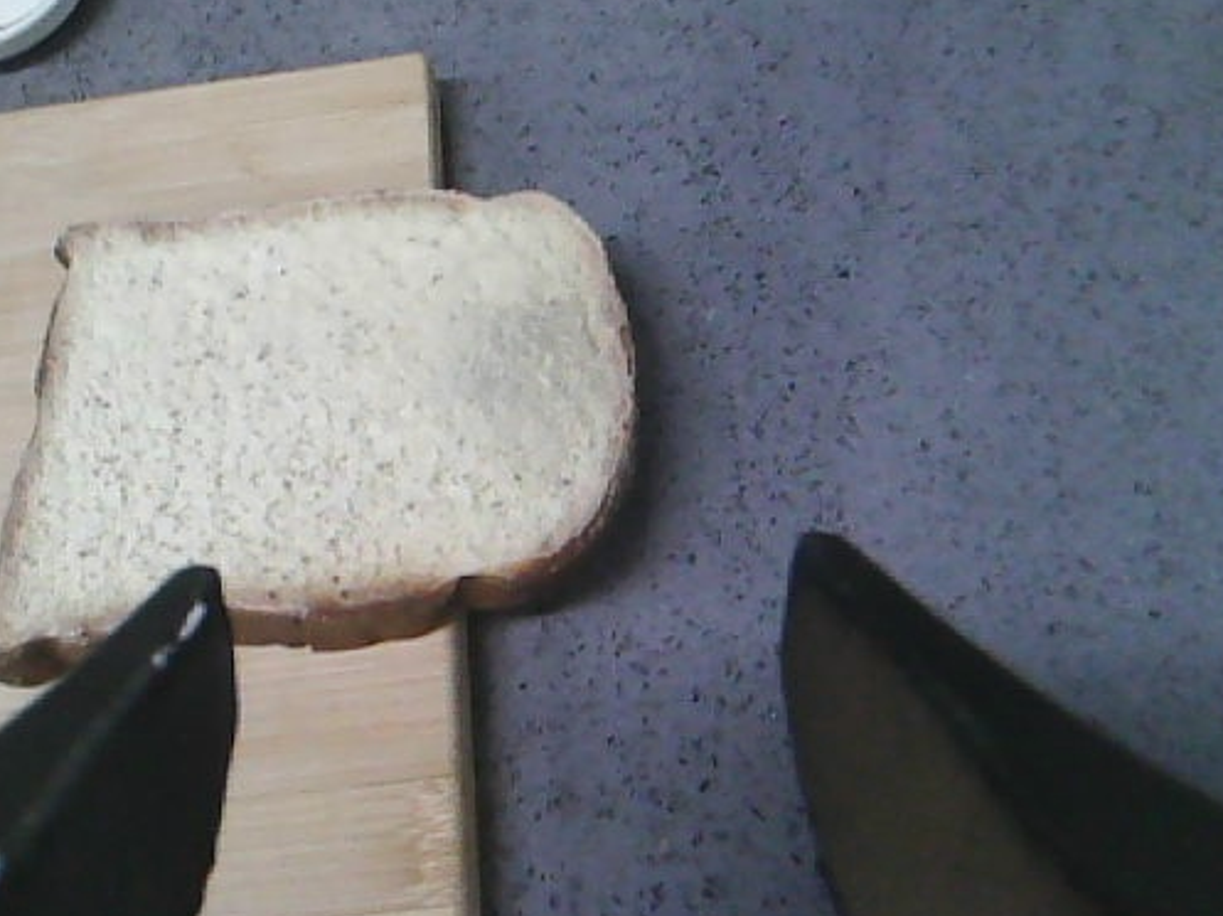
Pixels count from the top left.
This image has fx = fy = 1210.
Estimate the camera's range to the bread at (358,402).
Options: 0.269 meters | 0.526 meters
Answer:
0.269 meters
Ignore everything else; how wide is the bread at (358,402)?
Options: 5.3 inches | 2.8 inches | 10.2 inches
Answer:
5.3 inches
